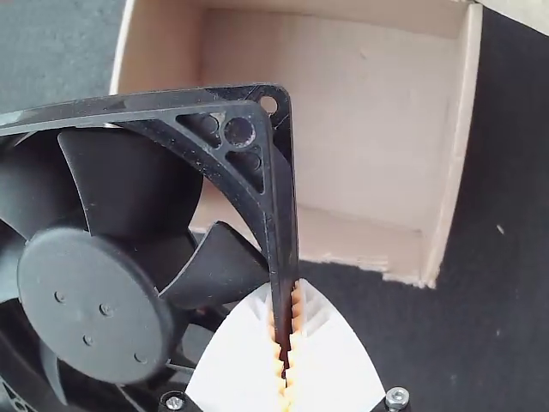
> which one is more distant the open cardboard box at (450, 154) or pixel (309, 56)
pixel (309, 56)
